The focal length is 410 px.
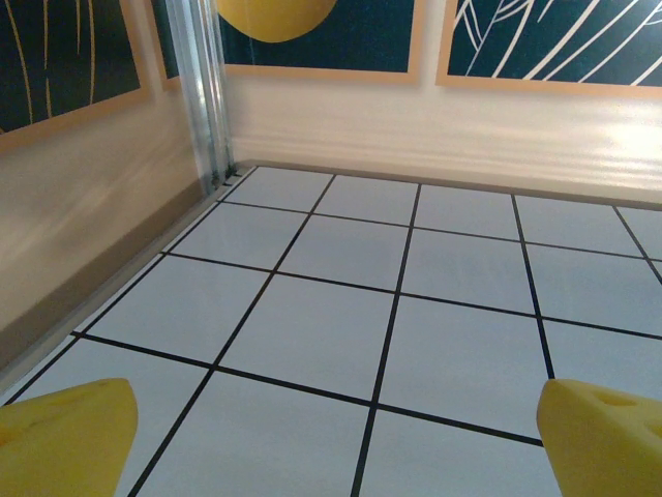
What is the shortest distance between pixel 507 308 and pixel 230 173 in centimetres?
38.8

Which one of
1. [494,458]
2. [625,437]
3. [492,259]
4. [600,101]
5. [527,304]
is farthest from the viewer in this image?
[600,101]

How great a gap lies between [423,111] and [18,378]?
0.426 m

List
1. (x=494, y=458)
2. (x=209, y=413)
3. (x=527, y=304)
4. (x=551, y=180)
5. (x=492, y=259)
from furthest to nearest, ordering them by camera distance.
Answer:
(x=551, y=180), (x=492, y=259), (x=527, y=304), (x=209, y=413), (x=494, y=458)

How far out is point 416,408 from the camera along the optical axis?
22.6 cm

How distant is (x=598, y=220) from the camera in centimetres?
39.8

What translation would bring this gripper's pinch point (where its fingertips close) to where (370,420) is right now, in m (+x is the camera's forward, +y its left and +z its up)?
(0.126, -0.021, -0.057)

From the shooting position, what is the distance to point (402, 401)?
0.230 m

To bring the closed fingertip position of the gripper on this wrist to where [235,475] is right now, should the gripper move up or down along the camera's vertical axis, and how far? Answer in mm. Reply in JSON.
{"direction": "down", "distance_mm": 74}

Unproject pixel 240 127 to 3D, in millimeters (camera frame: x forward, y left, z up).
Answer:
(519, 113, 156)

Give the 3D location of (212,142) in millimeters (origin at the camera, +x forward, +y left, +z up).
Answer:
(516, 147, 137)

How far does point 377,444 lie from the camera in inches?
8.19

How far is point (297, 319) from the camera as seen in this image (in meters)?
0.285

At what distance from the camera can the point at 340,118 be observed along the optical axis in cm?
47.9

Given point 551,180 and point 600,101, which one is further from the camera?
point 551,180

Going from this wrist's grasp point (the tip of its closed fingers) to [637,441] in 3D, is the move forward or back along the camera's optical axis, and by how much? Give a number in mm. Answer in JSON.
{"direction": "back", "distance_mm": 28}

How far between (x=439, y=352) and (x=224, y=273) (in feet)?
0.570

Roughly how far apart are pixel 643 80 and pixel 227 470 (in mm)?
479

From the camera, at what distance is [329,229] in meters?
0.384

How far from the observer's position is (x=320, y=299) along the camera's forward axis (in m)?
0.302

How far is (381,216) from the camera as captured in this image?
40.5 cm

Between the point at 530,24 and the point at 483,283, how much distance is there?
0.261 m

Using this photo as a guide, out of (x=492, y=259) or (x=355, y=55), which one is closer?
(x=492, y=259)

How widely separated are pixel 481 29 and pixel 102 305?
0.420 m

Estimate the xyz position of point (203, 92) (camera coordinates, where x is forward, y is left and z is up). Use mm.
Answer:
(482, 149, 187)

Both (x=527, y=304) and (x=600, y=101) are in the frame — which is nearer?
(x=527, y=304)

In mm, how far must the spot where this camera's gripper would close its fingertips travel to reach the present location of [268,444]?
135
